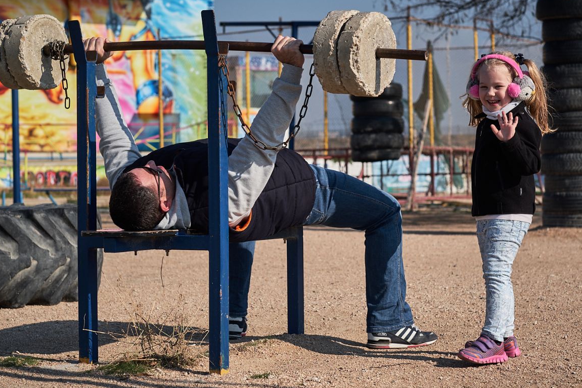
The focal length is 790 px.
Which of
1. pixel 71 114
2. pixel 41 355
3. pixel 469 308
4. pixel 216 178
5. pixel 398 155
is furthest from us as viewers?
pixel 71 114

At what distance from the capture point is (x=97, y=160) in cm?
2186

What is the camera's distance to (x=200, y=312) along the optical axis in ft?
15.6

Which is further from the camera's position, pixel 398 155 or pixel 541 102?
pixel 398 155

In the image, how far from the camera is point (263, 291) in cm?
551

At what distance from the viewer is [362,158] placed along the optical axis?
13137 millimetres

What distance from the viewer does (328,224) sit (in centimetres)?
368

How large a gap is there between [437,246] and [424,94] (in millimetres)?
7307

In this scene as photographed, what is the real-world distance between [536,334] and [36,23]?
2.82 meters

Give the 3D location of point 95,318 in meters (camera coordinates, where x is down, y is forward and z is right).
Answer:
(0.54, 3.42, -0.85)

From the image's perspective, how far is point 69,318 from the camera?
4.63m

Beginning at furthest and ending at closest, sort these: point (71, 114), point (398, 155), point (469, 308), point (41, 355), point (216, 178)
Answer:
point (71, 114), point (398, 155), point (469, 308), point (41, 355), point (216, 178)

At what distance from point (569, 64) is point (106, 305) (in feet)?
19.3

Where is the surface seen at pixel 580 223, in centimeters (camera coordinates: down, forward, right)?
(32, 856, 314)

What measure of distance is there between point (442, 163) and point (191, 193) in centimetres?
1702

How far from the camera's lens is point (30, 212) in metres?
4.85

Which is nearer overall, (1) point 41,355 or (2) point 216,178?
(2) point 216,178

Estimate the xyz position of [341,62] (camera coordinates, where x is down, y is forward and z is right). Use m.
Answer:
(-0.50, 2.96, 0.19)

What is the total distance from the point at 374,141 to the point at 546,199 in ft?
15.0

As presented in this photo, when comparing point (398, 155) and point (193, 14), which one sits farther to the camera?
point (193, 14)

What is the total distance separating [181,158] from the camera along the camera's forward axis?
3.31 metres

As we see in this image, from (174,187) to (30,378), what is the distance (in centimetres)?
100

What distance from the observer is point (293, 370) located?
329 centimetres
